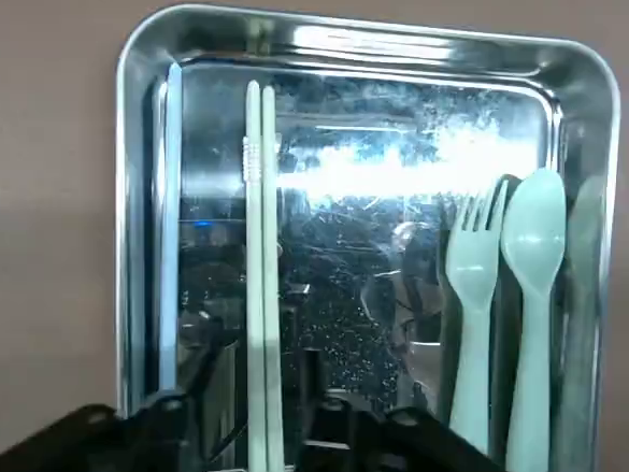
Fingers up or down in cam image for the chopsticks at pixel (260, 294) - up
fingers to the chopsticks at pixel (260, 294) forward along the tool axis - 22 millimetres
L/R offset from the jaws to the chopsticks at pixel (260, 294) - 3 millimetres left
